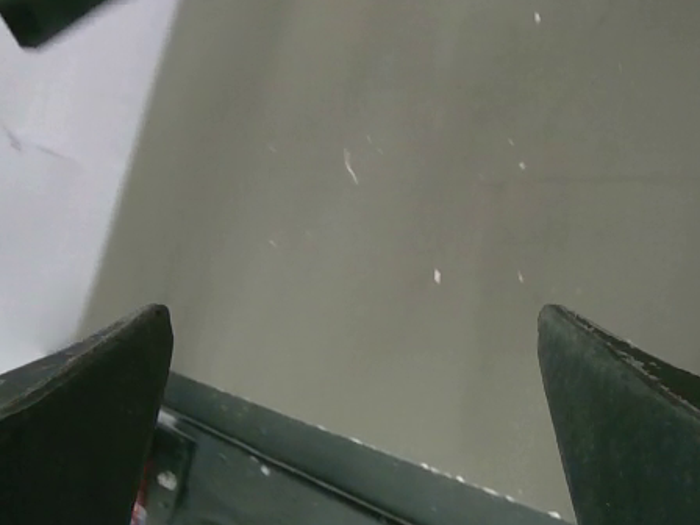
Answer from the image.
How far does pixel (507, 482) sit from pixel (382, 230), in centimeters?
19.5 cm.

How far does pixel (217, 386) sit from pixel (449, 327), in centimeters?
25.0 cm.

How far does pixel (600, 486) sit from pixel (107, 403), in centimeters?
9.1 cm.

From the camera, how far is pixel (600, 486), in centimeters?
11.1 cm.

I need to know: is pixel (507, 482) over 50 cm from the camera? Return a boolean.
False

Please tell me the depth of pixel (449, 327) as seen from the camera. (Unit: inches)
15.4 in.

